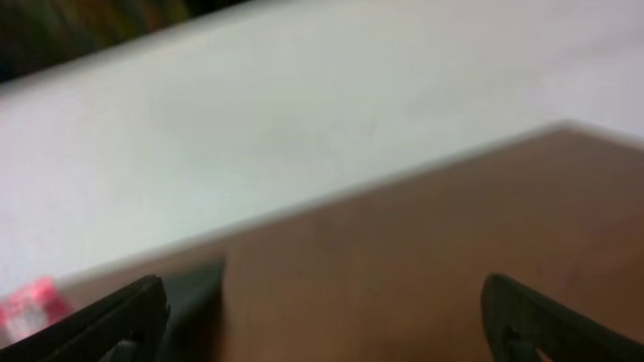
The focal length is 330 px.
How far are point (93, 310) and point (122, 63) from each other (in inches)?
24.03

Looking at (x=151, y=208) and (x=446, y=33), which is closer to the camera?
(x=446, y=33)

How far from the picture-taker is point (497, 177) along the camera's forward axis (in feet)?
1.84

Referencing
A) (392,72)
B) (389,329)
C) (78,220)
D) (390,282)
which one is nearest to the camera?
(389,329)

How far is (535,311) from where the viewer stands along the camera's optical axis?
72 millimetres

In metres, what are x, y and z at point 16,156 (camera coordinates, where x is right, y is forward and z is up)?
(-0.562, 0.601, 0.043)

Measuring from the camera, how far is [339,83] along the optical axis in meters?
0.60

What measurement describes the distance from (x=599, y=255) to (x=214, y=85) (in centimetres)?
60.3

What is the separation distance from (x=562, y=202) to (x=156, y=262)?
699mm

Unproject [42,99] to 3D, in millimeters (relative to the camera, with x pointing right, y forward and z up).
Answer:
(-486, 569, 142)

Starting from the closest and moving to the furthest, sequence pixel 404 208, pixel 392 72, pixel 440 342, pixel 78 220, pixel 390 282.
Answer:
pixel 440 342 → pixel 390 282 → pixel 404 208 → pixel 392 72 → pixel 78 220

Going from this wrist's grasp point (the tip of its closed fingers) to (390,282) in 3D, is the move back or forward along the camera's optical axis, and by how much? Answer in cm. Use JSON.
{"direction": "forward", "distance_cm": 32.7}

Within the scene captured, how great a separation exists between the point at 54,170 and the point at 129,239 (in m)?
0.19

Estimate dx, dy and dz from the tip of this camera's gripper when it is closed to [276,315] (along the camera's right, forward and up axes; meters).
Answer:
(-0.056, 0.331, -0.142)

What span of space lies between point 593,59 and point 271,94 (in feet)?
2.03

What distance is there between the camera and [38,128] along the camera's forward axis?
58.6cm

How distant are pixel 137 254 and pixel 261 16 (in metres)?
0.54

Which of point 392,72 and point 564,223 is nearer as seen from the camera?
point 564,223

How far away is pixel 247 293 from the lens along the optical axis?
0.48 metres

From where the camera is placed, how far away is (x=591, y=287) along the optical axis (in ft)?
1.10

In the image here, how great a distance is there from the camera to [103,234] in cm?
67.2

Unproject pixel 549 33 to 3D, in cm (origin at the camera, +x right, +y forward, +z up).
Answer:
(42.6, 59.7, 27.0)

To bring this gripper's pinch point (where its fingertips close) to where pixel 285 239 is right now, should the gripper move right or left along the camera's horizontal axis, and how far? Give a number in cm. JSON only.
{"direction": "left", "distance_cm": 6.0}

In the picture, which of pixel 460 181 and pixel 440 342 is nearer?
pixel 440 342

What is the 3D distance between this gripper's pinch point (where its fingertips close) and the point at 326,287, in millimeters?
368

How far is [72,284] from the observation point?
2.140 feet

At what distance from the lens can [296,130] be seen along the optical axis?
0.62 m
